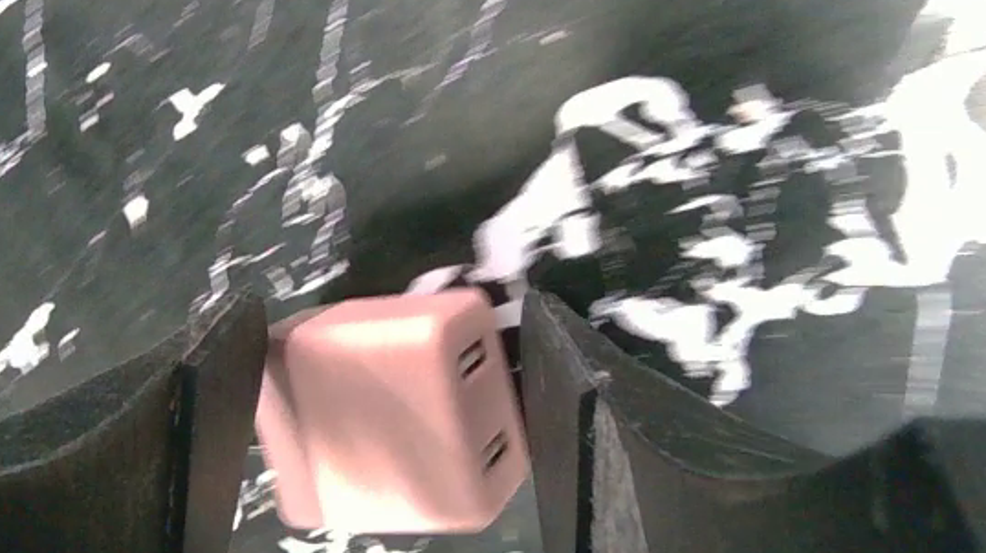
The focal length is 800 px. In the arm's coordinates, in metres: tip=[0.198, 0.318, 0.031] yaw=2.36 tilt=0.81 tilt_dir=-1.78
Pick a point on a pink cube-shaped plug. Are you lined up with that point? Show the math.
Pink cube-shaped plug: at (394, 411)
Spot straight below the gripper: (388, 308)
Error right in the image ≈ 0.007 m
Error up in the image ≈ -0.016 m
Image right, in the arm's axes = (cos(yaw), sin(yaw)) = (cos(2.36), sin(2.36)) = (-0.710, 0.704)
Image up, in the arm's axes = (-sin(yaw), cos(yaw)) = (-0.704, -0.710)
Move = error right × image right + error up × image up = 0.007 × (-0.710, 0.704) + (-0.016) × (-0.704, -0.710) = (0.006, 0.016) m
New position = tip + move = (0.198, 0.318) + (0.006, 0.016) = (0.204, 0.334) m
Distance to move = √(0.006² + 0.016²) = 0.017 m
Lined up (within 0.02 m)? 0.017 < 0.02, so yes
